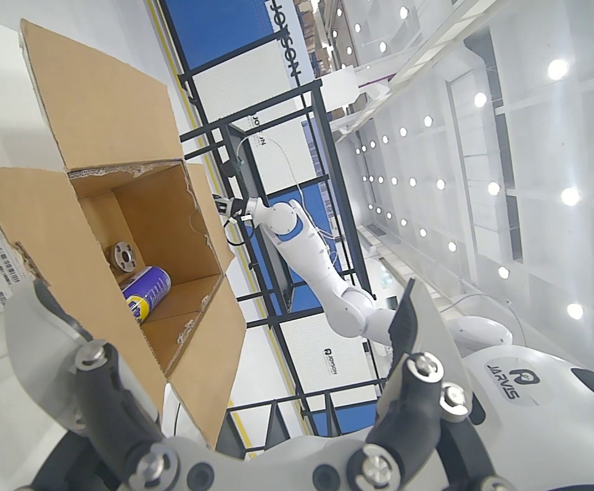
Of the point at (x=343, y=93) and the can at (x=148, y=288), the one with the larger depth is the point at (x=343, y=93).
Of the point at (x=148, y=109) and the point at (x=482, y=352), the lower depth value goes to the point at (x=148, y=109).
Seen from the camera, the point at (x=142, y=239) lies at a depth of 55.5 centimeters.
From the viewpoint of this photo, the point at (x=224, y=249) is 64.6 centimeters away.
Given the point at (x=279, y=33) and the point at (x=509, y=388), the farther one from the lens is the point at (x=279, y=33).
